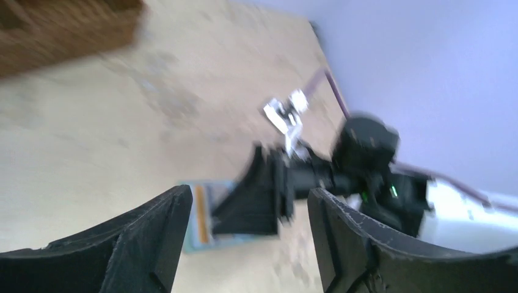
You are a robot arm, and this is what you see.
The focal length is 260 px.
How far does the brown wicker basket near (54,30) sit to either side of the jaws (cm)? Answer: 23.2 cm left.
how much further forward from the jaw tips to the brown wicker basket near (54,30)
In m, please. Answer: Estimated 0.219 m.
